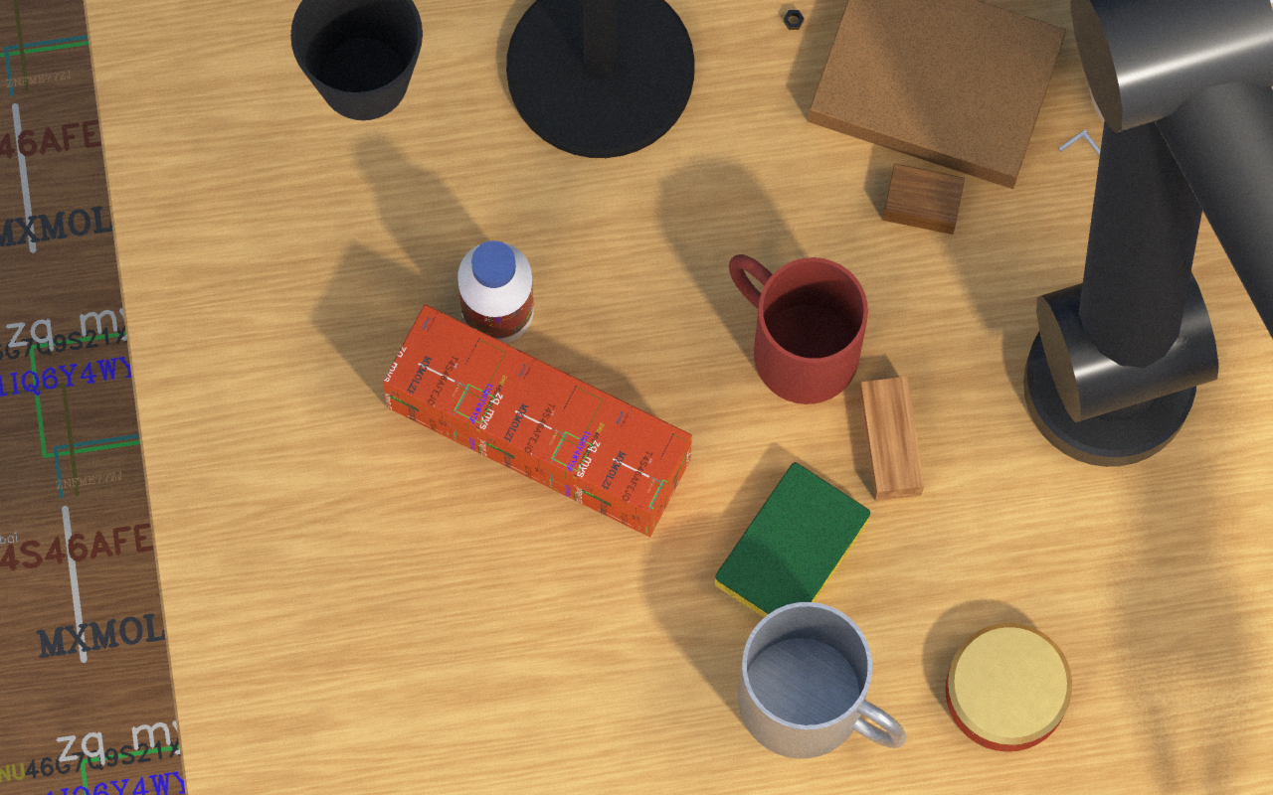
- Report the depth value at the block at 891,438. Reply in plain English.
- About 3.15 metres.
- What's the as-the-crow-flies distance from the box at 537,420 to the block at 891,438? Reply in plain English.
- Roughly 0.25 metres in a straight line.
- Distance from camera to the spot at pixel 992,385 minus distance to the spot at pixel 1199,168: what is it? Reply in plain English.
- Approximately 0.54 metres.
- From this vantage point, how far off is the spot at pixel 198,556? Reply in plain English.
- Depth: 3.15 metres.
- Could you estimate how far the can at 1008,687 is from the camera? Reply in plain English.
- It's about 3.10 metres away.
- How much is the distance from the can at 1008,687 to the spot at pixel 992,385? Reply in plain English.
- About 0.23 metres.
